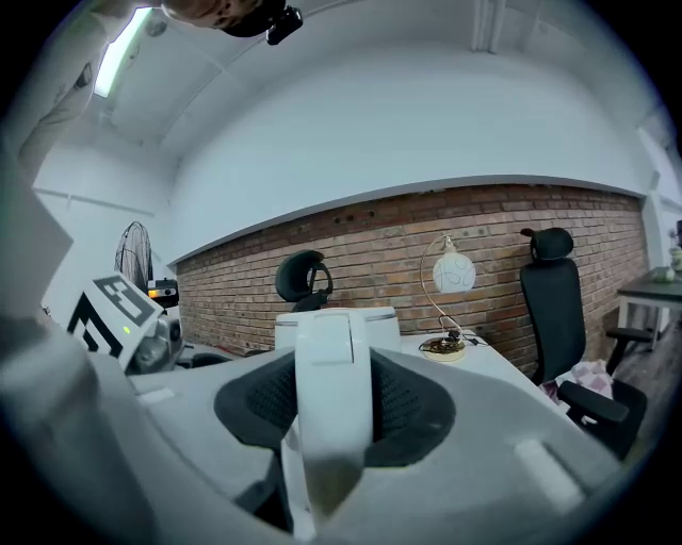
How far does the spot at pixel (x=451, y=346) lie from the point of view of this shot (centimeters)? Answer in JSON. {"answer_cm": 43.9}
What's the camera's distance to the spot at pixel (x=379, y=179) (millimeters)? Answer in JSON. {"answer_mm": 645}
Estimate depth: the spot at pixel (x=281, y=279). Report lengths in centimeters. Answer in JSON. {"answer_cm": 44.4}
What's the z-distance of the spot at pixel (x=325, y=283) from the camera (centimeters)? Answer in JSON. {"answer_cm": 83.6}
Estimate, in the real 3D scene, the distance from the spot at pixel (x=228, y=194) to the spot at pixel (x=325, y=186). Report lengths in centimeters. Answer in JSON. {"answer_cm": 81.7}
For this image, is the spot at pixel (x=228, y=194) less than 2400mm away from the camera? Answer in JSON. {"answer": true}
